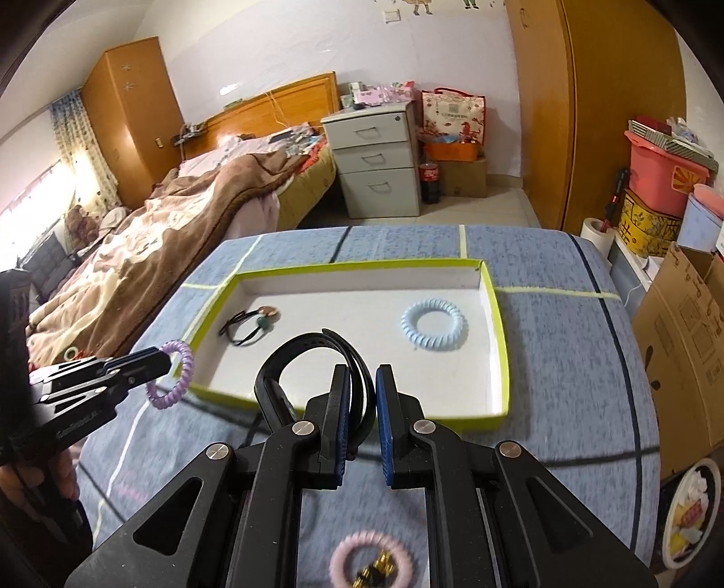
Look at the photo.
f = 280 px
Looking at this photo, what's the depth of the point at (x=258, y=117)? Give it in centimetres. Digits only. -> 148.1
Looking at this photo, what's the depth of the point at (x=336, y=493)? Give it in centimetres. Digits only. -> 15.6
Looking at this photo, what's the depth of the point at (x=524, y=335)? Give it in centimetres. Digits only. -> 21.0
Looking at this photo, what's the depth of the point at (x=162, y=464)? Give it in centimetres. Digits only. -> 18.1
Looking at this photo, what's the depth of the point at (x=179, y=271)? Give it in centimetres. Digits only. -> 60.1
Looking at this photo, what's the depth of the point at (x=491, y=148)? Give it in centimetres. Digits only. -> 134.3
